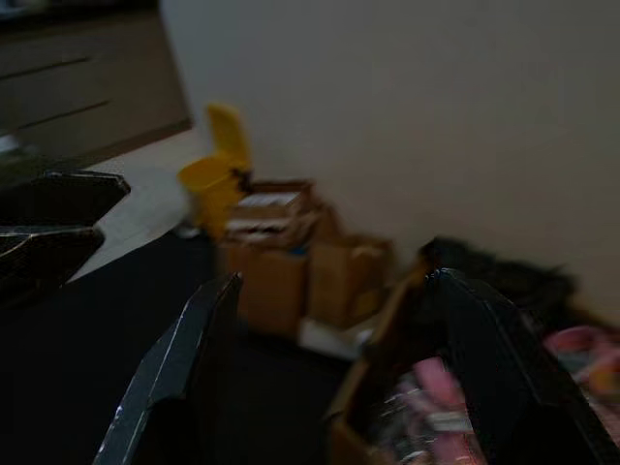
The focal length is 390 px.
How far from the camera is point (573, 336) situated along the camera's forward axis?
62.7 centimetres

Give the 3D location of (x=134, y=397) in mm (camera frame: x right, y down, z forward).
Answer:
(-29, 28, 65)

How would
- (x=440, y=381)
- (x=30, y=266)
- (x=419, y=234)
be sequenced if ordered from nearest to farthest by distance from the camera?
(x=30, y=266), (x=440, y=381), (x=419, y=234)

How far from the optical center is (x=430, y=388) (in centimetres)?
61.7

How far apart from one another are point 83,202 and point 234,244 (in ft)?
2.631

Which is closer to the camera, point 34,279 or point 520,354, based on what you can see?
point 520,354

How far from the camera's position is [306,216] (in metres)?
0.985

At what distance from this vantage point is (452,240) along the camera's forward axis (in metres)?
0.753

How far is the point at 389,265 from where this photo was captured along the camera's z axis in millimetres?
959

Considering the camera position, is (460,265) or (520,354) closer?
(520,354)

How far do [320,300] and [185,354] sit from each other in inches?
35.04

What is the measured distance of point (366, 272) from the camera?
90.2 cm

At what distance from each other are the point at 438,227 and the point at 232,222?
49.6 cm

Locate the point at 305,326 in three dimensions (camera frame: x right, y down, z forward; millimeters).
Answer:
(-11, 252, 995)

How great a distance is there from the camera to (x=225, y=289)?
95 mm

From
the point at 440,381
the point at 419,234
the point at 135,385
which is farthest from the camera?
the point at 419,234

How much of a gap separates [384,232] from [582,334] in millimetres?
450

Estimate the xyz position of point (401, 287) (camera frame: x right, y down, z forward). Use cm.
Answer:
(17.7, 11.6, 76.0)

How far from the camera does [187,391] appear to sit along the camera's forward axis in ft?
0.218

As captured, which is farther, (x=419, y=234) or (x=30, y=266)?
(x=419, y=234)

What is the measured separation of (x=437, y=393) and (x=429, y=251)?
0.263 m

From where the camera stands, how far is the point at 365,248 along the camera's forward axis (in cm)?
93.0
